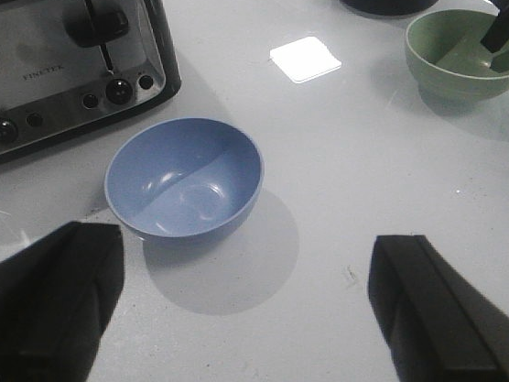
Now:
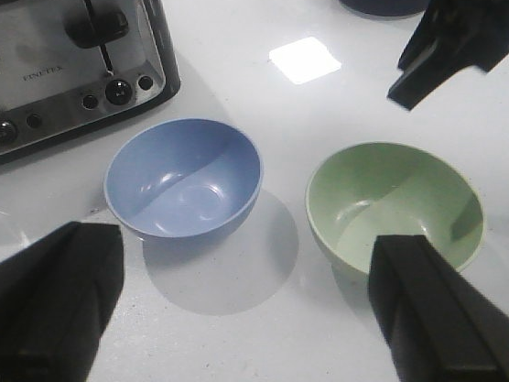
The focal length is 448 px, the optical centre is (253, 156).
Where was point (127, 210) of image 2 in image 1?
[128, 209]
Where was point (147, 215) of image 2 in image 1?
[148, 215]
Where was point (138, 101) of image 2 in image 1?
[139, 100]
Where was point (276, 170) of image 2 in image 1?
[277, 170]
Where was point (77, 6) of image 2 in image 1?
[77, 6]
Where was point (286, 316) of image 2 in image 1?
[286, 316]
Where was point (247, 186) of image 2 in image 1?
[248, 185]
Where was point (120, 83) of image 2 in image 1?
[120, 83]
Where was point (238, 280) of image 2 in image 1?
[239, 280]
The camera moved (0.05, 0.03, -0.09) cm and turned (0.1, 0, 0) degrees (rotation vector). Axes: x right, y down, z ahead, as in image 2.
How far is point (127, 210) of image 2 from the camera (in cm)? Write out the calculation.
In image 1: (128, 209)
Lens distortion: small
With the camera's turn undone = (128, 209) rotated by (-0.1, 0, 0) degrees = (128, 210)
Disparity in x = 128 - 127 = 1 px, too small to triangulate
Estimated depth ~ 39.1 cm
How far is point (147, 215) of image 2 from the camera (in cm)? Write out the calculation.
In image 1: (148, 215)
Lens distortion: small
With the camera's turn undone = (148, 215) rotated by (-0.1, 0, 0) degrees = (148, 216)
Disparity in x = 148 - 147 = 1 px, too small to triangulate
Estimated depth ~ 41.6 cm
